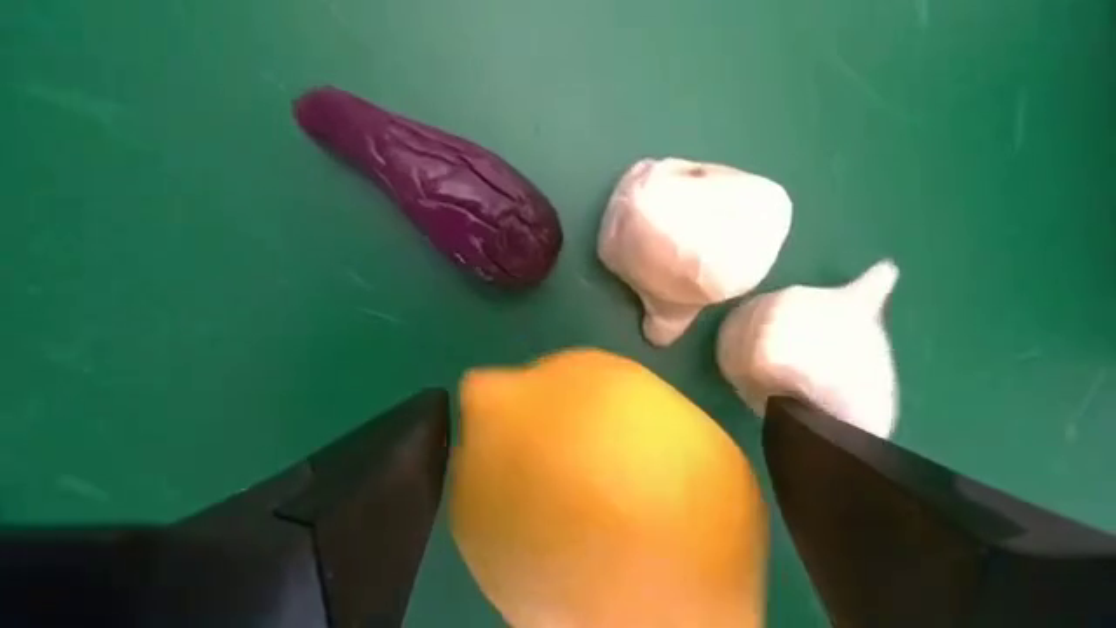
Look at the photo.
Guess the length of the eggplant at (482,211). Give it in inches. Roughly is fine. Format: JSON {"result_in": 2}
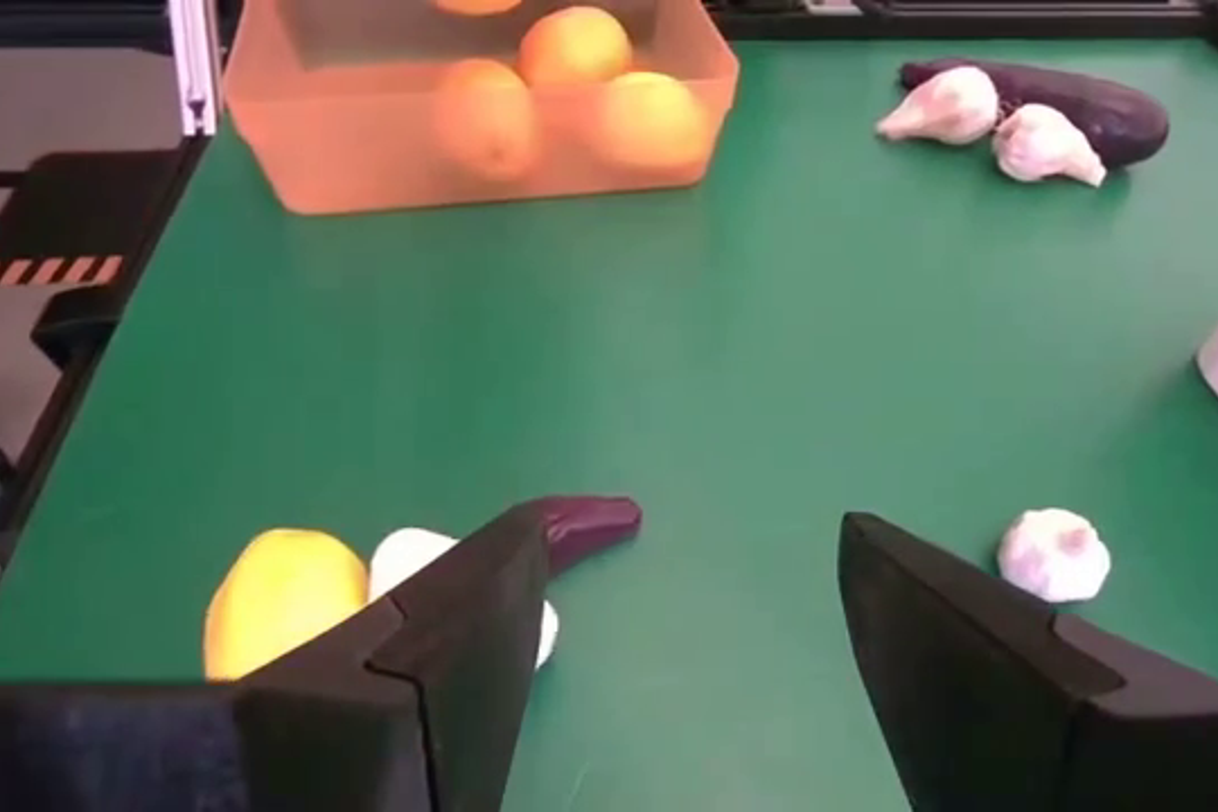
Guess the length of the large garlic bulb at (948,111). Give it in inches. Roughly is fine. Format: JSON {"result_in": 2}
